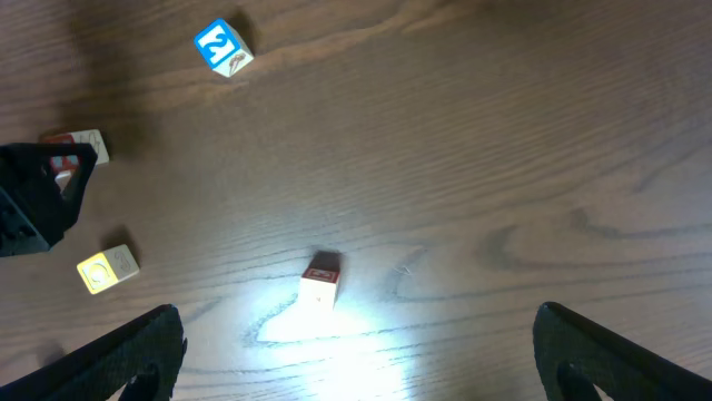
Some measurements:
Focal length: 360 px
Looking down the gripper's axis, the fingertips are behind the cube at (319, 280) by 0.173 m.
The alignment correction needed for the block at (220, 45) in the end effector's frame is 0.105 m left and 0.064 m up.
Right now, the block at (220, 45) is 0.264 m from the gripper tips.
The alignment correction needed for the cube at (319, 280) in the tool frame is 0.028 m left and 0.114 m down.
